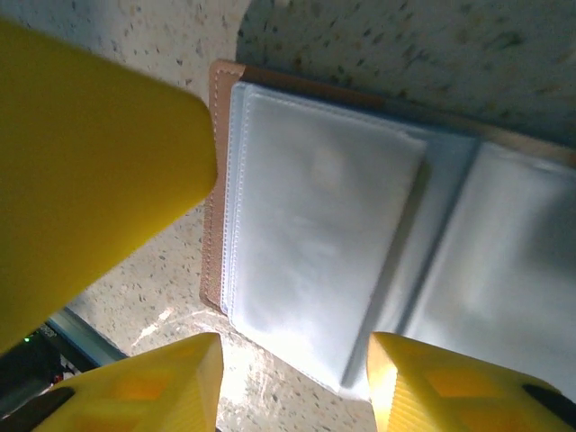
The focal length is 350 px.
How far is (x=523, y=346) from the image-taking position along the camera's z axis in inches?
3.41

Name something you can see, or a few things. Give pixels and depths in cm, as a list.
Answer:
- blank panel [316,233]: 10.9 cm

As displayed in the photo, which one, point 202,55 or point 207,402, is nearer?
point 207,402

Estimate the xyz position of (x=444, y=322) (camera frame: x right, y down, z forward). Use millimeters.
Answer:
(42, 28, 95)

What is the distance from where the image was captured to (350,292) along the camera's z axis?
10.9cm

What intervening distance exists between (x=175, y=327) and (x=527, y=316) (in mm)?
175

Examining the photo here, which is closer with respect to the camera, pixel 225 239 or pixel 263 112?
pixel 263 112

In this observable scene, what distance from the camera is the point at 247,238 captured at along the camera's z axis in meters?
0.129

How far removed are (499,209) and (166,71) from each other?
0.123 m

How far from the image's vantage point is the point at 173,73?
0.133 meters

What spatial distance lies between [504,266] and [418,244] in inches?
0.78

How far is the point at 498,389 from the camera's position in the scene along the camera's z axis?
62 millimetres

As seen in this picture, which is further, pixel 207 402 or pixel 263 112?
pixel 263 112

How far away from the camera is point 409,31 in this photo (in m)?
0.085

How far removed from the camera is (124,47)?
14.4 centimetres

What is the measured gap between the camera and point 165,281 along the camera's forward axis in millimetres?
191

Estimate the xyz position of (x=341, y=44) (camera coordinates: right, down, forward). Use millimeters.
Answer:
(14, -48, 95)
